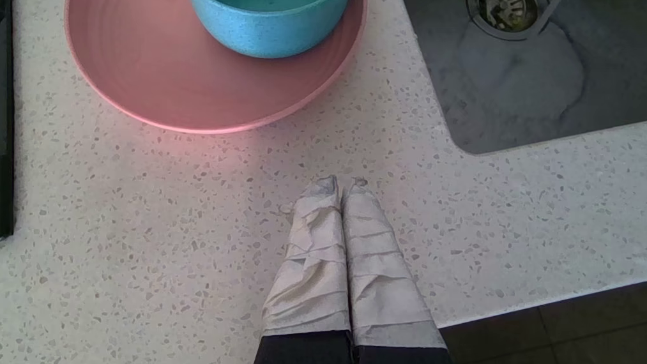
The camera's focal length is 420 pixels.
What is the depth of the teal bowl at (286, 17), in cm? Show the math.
Real size ≈ 9.5 cm
Endpoints: (198, 17), (341, 17)
Apparent size = 341 − 198 = 143 px
Distance = focal length × real size ÷ apparent size = 420 × 9.5 ÷ 143 = 27.9 cm
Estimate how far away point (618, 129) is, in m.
0.294
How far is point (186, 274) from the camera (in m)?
0.259
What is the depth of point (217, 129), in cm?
25.1
